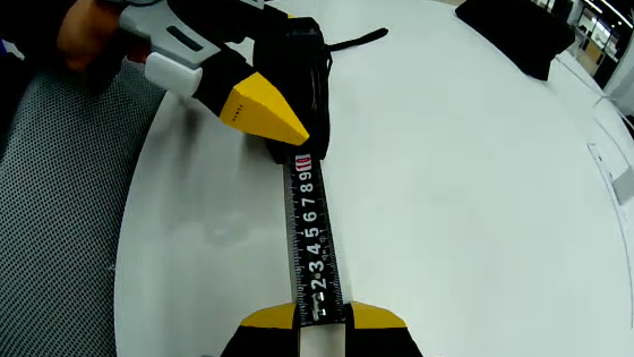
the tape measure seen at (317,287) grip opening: 2cm.
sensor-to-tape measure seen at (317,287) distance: 11cm.
